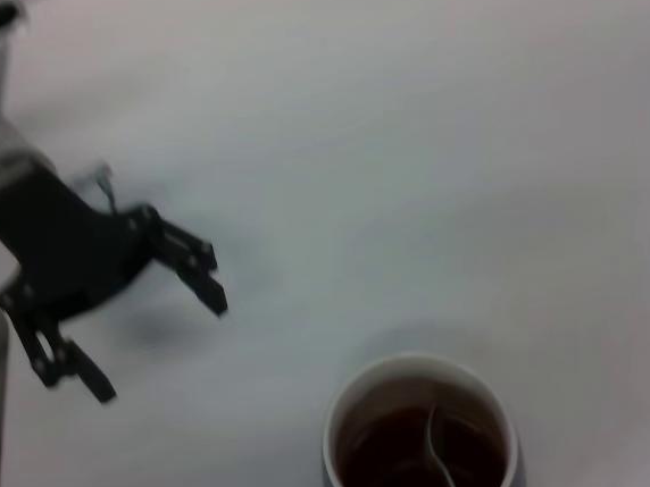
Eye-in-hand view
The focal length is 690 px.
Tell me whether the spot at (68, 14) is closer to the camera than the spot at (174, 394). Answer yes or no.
No

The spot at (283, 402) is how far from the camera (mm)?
398

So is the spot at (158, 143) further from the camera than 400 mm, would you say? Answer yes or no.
Yes

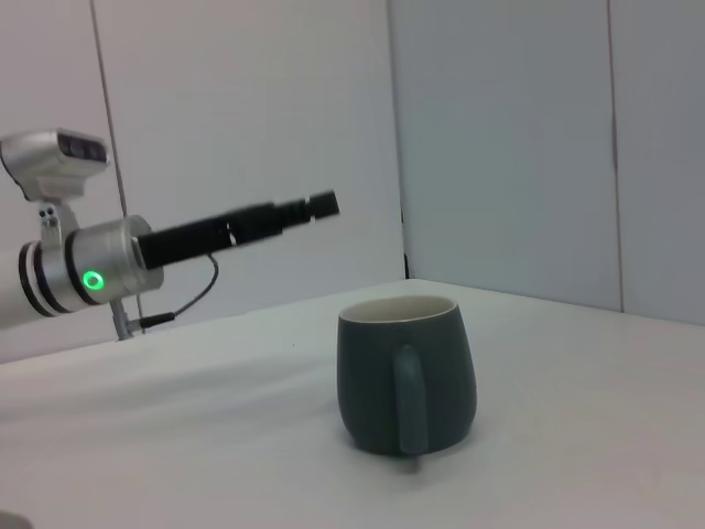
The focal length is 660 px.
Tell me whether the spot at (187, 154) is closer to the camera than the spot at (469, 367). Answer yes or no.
No

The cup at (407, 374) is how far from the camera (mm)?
415

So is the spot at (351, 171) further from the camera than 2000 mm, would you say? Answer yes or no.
No

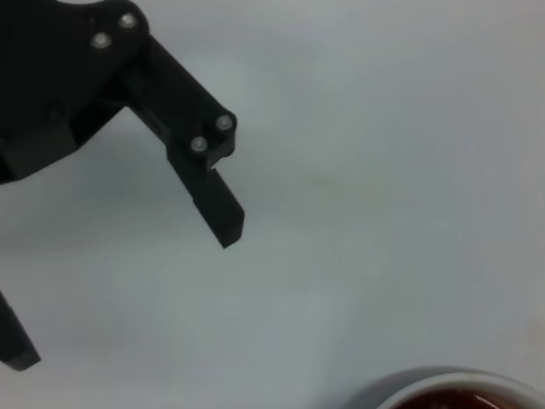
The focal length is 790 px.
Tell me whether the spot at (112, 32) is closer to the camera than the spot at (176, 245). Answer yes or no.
Yes

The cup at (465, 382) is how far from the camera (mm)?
287

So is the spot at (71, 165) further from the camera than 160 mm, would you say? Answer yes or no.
Yes

